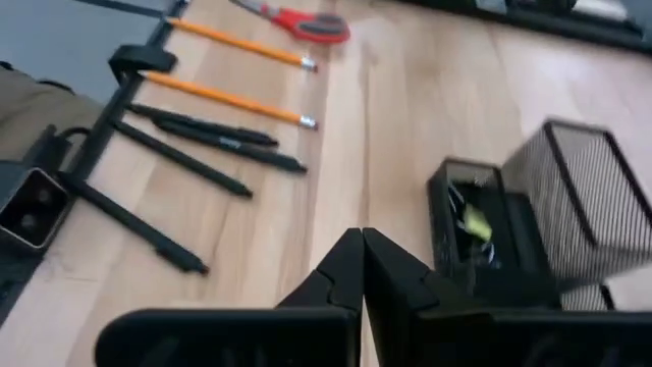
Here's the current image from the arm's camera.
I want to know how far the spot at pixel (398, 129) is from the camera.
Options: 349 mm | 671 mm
349 mm
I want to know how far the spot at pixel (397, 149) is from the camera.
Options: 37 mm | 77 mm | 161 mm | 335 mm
335 mm
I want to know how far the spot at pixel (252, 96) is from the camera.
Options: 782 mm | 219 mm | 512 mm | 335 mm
335 mm
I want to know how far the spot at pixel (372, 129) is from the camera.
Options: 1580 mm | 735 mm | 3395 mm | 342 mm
342 mm
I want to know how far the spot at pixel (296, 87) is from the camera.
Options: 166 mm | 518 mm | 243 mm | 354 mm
354 mm
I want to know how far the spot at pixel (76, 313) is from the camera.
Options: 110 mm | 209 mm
209 mm
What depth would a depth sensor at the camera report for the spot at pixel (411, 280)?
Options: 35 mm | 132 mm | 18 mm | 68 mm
68 mm
